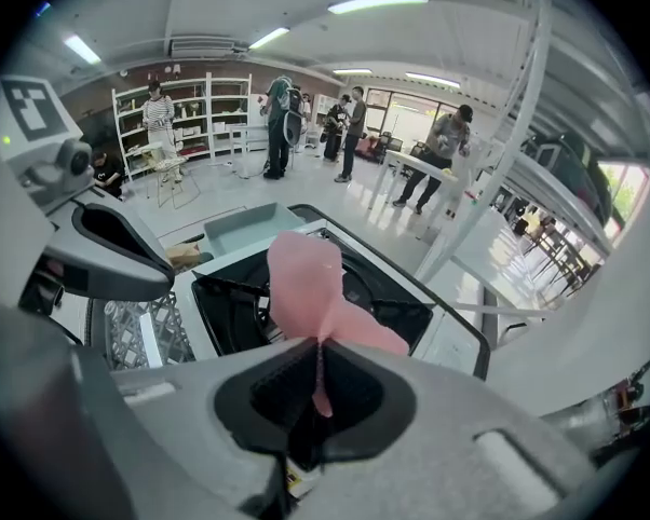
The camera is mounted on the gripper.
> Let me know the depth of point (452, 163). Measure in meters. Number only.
1.64
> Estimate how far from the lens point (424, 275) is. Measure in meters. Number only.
0.60
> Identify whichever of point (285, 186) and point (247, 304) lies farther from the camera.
point (285, 186)
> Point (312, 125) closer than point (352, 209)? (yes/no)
No
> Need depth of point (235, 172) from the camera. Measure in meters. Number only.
2.33
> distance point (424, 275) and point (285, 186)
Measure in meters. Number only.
2.14
